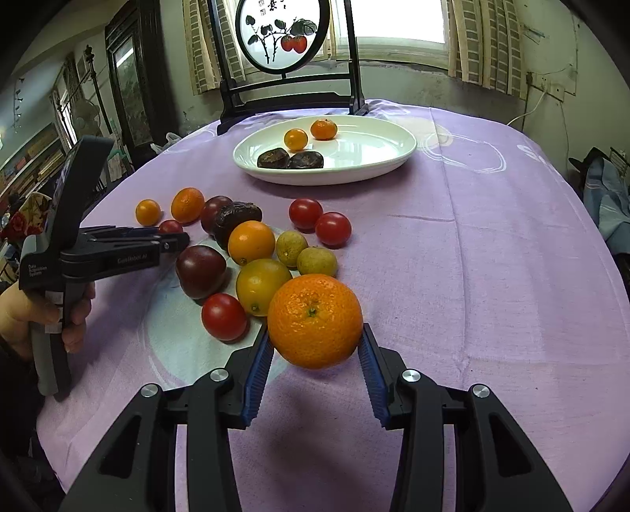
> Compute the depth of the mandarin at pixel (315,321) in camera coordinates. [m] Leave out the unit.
0.099
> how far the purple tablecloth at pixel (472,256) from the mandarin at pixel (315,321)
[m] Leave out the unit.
0.155
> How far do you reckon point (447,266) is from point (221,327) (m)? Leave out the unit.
0.170
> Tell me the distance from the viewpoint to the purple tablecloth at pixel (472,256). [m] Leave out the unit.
0.174
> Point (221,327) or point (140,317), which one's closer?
point (221,327)
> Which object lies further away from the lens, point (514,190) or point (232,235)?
point (514,190)
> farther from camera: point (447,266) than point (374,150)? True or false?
false
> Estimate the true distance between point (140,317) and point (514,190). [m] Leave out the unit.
0.443
